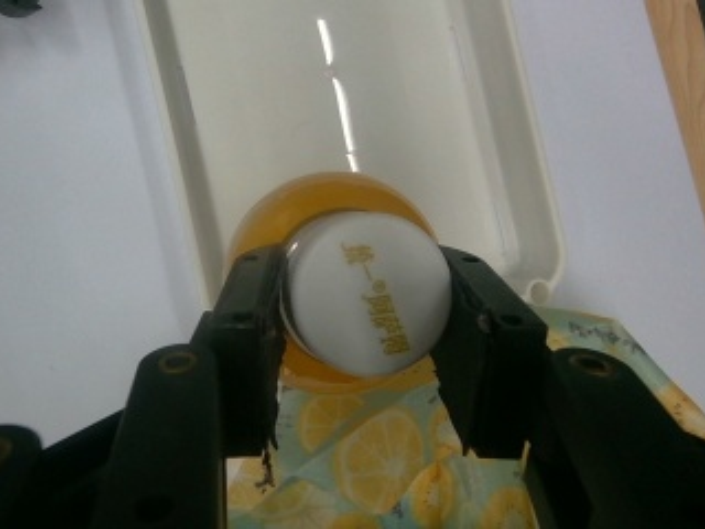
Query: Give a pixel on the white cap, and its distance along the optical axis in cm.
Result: 369,292, 9 centimetres
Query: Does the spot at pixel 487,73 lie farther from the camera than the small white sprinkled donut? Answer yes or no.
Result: I don't see the small white sprinkled donut anywhere in the frame.
